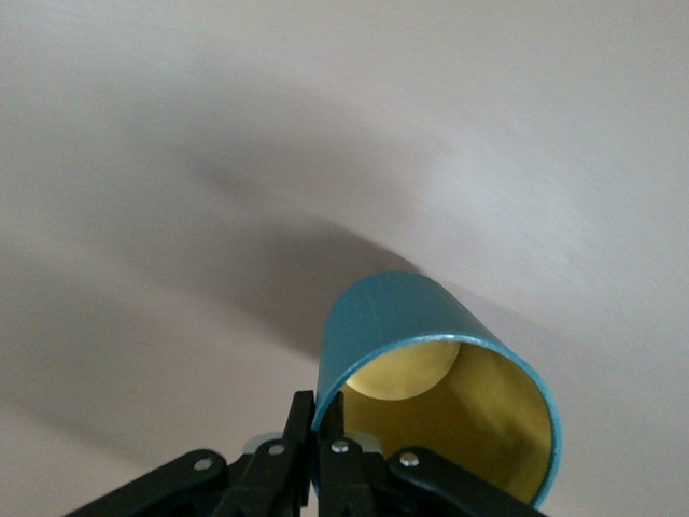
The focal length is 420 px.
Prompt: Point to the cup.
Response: (416, 323)

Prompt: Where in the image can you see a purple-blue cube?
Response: not in this picture

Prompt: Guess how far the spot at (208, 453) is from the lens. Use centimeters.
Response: 11.2

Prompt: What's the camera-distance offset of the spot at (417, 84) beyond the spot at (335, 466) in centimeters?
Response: 12.0

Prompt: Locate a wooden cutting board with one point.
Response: wooden cutting board not found

